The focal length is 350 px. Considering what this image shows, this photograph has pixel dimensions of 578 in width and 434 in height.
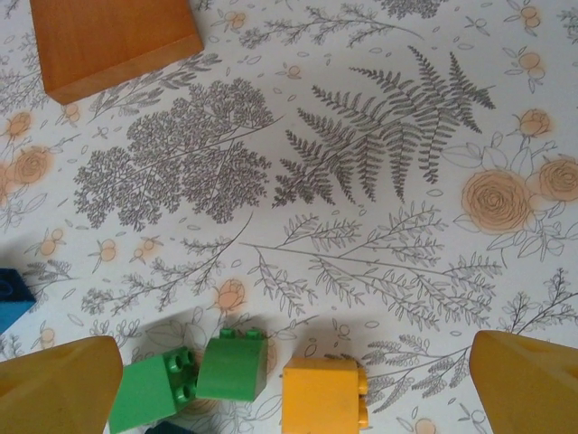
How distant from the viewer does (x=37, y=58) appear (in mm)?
288

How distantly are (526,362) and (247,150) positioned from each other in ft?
0.67

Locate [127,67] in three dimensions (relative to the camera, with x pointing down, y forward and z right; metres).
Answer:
(-0.111, 0.259, -0.121)

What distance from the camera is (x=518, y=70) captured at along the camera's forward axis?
9.05 inches

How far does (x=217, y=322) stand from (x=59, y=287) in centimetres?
11.7

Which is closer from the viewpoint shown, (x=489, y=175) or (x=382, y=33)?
(x=489, y=175)

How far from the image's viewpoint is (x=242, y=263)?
0.747 ft

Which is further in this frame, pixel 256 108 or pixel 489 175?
pixel 256 108

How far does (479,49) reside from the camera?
237 millimetres

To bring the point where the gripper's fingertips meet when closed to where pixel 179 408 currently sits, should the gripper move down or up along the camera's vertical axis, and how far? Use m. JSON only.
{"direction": "down", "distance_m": 0.067}

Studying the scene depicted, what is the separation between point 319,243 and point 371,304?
0.159 ft

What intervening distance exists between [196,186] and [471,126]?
18.7cm

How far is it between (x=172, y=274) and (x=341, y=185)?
0.12 m

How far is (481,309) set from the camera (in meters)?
0.20

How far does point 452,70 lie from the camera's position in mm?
237

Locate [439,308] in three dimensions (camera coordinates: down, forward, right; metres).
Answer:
(0.054, 0.206, 0.087)

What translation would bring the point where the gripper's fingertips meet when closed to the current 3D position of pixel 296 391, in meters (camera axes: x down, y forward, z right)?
(0.052, 0.084, 0.001)

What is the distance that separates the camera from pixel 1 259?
252 mm

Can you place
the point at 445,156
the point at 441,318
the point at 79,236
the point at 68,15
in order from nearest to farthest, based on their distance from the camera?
1. the point at 441,318
2. the point at 445,156
3. the point at 79,236
4. the point at 68,15

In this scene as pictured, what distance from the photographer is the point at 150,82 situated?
0.877ft

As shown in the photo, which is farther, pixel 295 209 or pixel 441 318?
pixel 295 209

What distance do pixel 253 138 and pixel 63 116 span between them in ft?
0.51

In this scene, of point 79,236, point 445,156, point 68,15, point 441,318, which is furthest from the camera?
point 68,15

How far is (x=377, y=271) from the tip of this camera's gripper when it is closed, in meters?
0.13

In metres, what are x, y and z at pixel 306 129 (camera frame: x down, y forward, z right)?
(-0.059, 0.242, 0.010)

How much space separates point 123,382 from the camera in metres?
0.19

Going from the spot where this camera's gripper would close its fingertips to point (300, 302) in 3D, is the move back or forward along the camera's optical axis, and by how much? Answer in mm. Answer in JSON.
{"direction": "forward", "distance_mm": 124}
